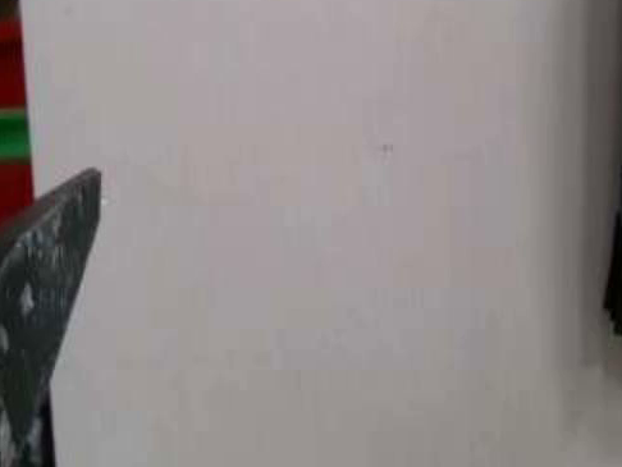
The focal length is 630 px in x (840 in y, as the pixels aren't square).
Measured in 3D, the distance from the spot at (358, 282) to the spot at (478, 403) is 11cm.
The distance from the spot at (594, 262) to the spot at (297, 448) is 24cm.
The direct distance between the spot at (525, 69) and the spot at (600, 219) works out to 9cm.
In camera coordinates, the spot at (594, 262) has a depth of 44cm.
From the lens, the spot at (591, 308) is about 45cm away.
